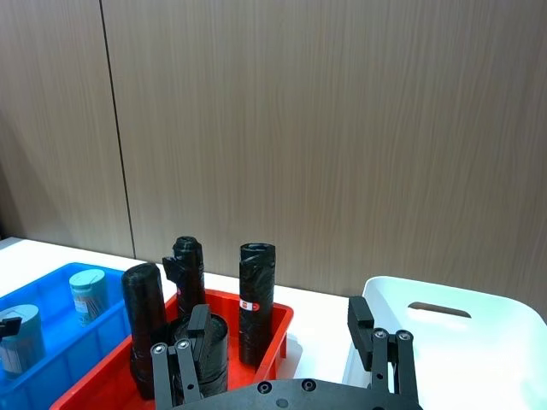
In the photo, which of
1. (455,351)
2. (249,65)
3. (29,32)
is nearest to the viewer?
(455,351)

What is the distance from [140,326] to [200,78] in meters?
0.413

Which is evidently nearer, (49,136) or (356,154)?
(356,154)

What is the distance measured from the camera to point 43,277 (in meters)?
0.524

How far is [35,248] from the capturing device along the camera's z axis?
78.9 cm

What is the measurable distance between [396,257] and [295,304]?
0.192m

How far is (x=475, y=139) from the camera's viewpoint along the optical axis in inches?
18.76

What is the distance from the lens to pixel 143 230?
717 mm

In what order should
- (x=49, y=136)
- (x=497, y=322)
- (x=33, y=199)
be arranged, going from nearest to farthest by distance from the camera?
(x=497, y=322) < (x=49, y=136) < (x=33, y=199)

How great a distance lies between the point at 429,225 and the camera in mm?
533

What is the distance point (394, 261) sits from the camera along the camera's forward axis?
56.9cm

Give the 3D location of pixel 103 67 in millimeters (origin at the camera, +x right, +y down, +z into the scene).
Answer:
(-315, -260, 626)

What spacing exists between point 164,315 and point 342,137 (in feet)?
1.197

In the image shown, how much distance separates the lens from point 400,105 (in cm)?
49.5

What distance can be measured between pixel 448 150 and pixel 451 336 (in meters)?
0.260

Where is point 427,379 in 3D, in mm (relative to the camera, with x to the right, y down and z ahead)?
(201, 225, 430)

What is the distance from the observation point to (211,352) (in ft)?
0.850

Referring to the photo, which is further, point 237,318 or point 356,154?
point 356,154

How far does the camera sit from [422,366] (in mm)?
448

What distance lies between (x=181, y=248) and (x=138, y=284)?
0.330ft

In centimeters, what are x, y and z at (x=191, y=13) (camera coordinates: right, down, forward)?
(-13.4, -31.8, 55.2)

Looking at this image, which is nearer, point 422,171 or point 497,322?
point 497,322

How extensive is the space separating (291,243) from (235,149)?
198 mm
